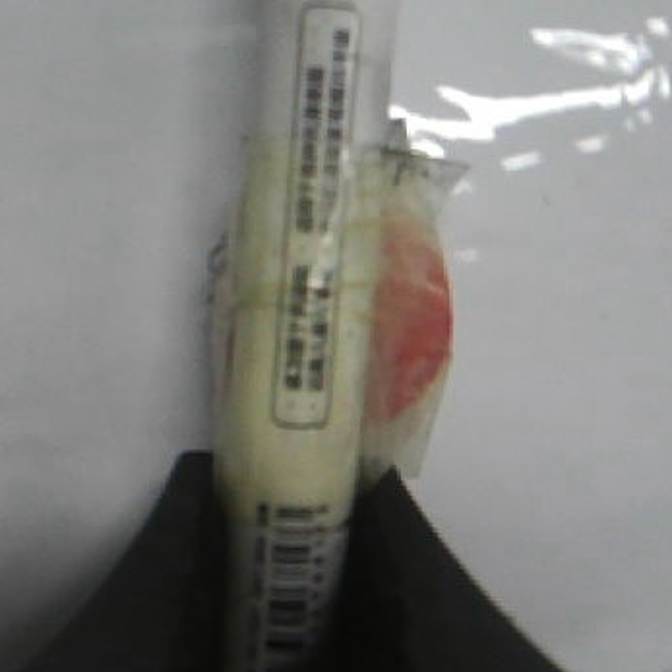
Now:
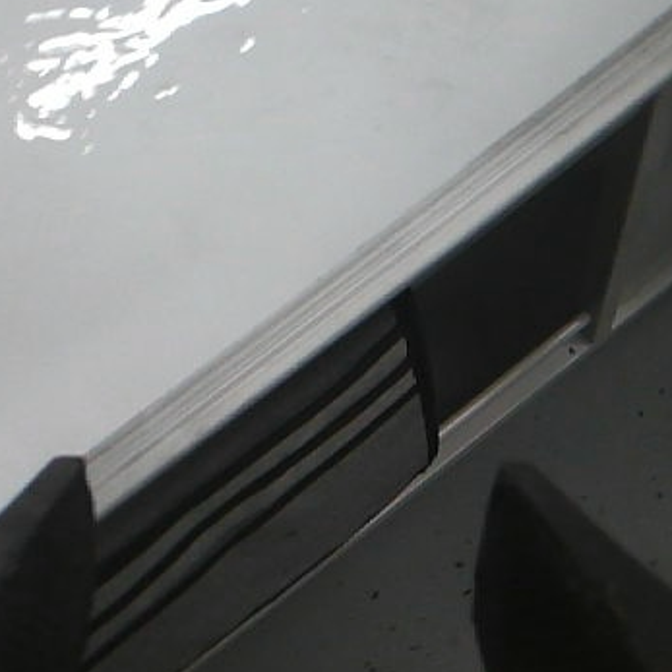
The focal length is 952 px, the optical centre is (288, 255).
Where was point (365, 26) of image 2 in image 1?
out of view
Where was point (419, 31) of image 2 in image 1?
out of view
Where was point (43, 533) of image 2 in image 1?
on the gripper
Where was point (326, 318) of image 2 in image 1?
out of view
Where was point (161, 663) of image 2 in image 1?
out of view
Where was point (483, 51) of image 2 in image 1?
out of view
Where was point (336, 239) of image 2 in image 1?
out of view
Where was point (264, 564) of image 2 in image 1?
out of view
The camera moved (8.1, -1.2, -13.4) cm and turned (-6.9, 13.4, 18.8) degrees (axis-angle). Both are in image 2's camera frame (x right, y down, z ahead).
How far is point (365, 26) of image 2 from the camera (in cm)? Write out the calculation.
Same point in image 1: out of view, so can't triangulate
Depth ≈ 29.2 cm
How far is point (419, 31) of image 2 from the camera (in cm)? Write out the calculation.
Same point in image 1: out of view, so can't triangulate
Depth ≈ 29.8 cm
